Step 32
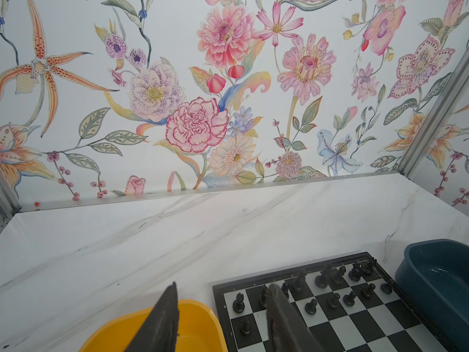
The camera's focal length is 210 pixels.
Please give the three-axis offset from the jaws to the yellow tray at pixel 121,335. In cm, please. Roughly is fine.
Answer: 12 left / 19 down / 9 forward
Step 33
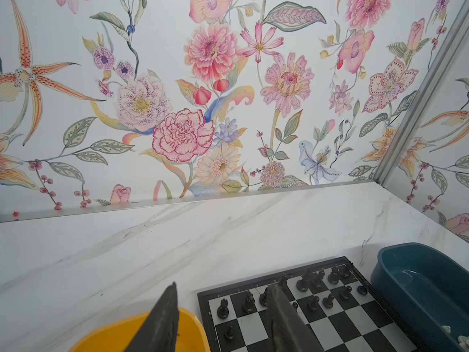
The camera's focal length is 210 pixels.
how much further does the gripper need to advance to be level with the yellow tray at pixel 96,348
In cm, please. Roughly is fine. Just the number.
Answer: 8
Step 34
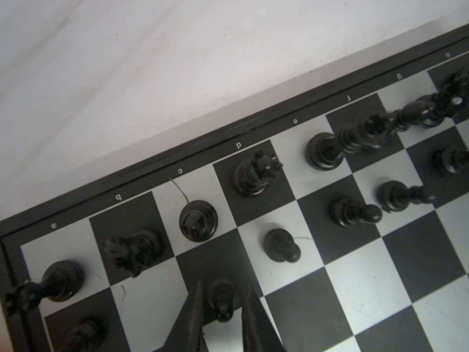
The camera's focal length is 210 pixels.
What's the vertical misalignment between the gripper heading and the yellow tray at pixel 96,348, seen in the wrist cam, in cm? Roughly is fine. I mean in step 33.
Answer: 19 down
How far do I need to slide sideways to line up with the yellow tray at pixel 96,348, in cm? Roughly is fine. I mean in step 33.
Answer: 15 left
